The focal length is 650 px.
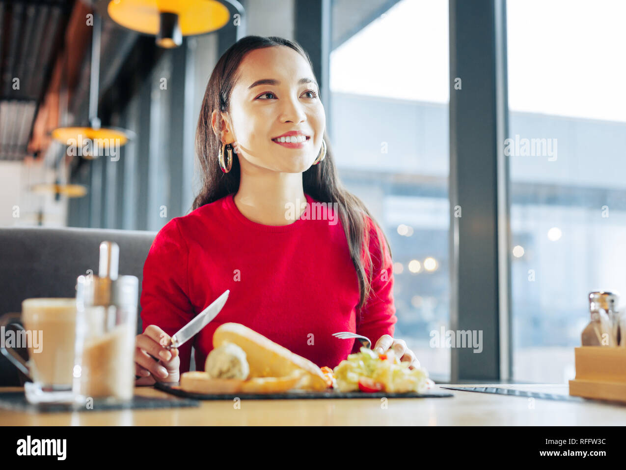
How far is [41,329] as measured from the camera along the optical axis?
0.77m

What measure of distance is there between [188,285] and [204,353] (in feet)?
0.48

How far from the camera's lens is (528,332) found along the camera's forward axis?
2.04 m

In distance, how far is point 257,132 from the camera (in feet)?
4.19

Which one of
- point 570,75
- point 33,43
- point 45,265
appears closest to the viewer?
point 45,265

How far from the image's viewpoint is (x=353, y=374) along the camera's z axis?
3.03 feet

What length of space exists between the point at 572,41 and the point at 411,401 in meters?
1.47

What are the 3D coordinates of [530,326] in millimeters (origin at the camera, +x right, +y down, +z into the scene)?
(678, 283, 2033)

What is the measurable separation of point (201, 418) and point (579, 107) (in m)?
1.62

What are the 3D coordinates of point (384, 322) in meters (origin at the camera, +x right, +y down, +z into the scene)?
(0.16, 0.19, 1.43)

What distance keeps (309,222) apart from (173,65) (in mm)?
3587

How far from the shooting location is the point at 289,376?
3.01ft

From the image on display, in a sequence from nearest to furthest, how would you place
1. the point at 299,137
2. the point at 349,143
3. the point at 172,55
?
the point at 299,137, the point at 349,143, the point at 172,55

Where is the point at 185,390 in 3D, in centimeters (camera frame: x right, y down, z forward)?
(-17, 21, 88)

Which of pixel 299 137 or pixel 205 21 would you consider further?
pixel 205 21

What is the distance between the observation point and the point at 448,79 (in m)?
2.20

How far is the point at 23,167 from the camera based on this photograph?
1208cm

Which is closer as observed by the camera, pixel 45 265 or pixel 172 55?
pixel 45 265

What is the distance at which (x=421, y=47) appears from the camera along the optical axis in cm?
252

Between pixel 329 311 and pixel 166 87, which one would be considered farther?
pixel 166 87

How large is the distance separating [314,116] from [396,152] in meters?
1.44

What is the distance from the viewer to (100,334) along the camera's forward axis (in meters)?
0.73
